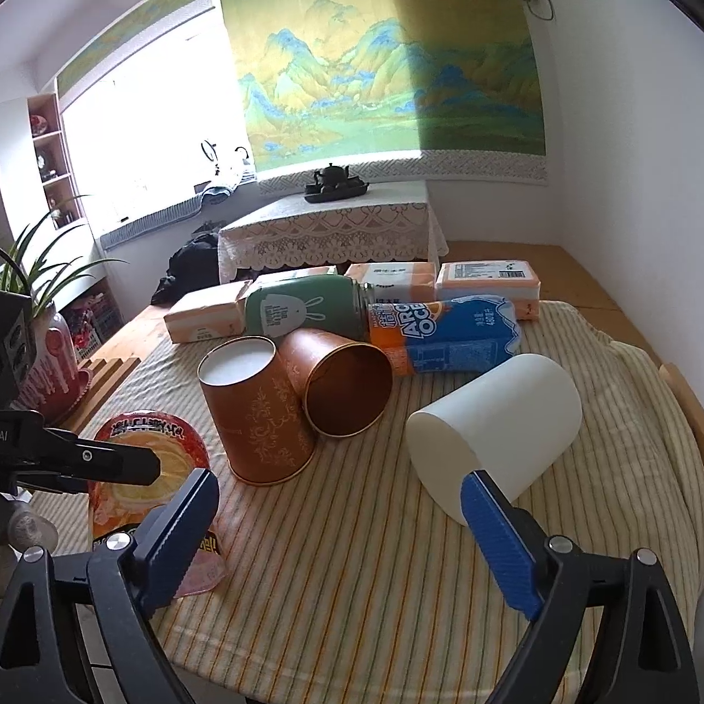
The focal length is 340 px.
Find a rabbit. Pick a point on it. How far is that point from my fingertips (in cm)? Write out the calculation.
Where the fingertips would meet: pixel (341, 472), depth ~ 12.9 cm
Rabbit: pixel (283, 312), depth ~ 30.8 cm
Forward = object depth - fingertip depth = 30.8 - 12.9 = 17.9 cm
Right of the fingertips ~ -5.2 cm
Down from the fingertips ~ -9.9 cm
Straight-line distance = sqrt(forward**2 + right**2 + down**2) = sqrt(17.9**2 + (-5.2)**2 + (-9.9)**2) = 21.1 cm
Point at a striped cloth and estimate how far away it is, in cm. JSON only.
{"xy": [356, 596], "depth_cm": 16.0}
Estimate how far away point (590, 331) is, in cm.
30.9
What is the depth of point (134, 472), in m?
0.138
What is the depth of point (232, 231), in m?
1.054
